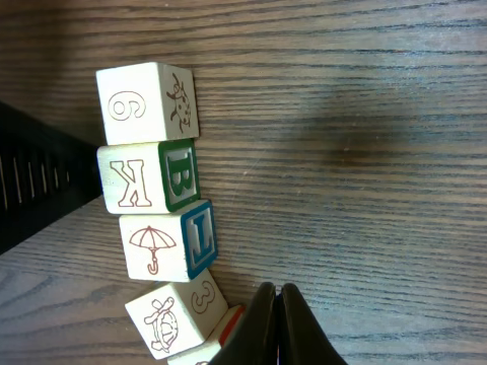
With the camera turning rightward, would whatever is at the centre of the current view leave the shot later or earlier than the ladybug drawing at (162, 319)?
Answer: later
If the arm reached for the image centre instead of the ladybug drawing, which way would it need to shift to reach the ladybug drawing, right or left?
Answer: left
